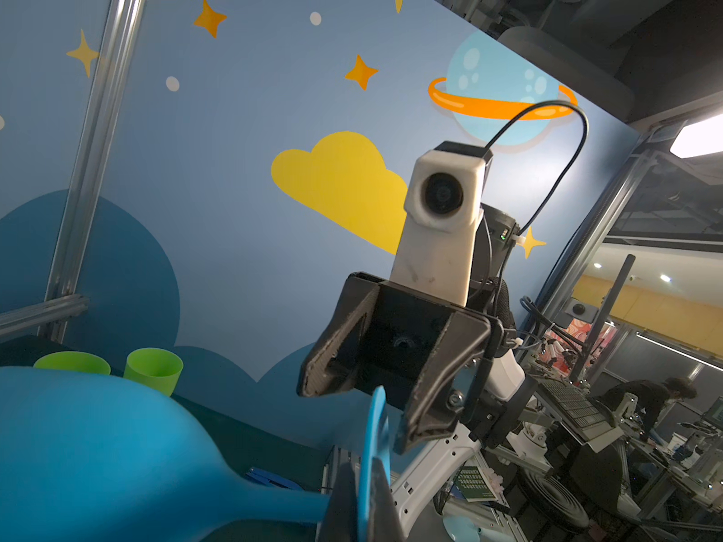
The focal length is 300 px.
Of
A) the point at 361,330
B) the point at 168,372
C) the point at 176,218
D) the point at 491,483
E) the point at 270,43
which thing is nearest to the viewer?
the point at 361,330

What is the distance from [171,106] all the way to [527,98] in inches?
28.78

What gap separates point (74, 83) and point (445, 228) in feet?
2.497

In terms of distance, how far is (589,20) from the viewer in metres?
2.376

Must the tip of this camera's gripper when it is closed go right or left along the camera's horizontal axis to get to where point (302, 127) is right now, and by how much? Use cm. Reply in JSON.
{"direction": "left", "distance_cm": 12.3}

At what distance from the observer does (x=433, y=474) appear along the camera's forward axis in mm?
476

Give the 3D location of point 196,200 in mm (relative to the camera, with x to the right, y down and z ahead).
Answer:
(-361, -139, 677)

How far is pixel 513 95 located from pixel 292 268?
58.2 centimetres

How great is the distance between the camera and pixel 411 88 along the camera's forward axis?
26.03 inches

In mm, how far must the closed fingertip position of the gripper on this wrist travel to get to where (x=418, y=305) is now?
105

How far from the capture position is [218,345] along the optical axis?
2.383 ft

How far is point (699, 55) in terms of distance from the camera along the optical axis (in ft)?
6.902

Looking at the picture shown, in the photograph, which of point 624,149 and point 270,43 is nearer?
point 270,43

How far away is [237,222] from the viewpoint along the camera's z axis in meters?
0.686

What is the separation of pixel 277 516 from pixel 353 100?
69.2cm

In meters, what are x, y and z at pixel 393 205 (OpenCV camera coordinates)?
(0.072, -0.129, 0.692)

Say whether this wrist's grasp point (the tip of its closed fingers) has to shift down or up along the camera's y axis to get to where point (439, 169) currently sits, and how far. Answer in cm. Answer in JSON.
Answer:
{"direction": "up", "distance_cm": 10.2}

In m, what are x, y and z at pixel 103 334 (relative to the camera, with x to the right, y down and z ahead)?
(-0.620, 0.144, 0.713)

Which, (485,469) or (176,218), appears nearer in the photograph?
(176,218)

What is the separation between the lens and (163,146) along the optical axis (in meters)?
0.658

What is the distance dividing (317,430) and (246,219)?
1.711 ft

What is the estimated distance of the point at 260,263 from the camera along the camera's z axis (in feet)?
2.300

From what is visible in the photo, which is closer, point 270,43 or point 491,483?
point 270,43

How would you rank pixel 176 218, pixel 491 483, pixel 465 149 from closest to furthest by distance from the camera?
pixel 465 149 → pixel 176 218 → pixel 491 483

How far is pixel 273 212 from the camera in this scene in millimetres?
685

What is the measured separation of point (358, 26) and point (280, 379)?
732 mm

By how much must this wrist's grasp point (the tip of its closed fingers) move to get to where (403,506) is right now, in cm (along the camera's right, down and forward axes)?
(7.0, 29.3, 37.0)
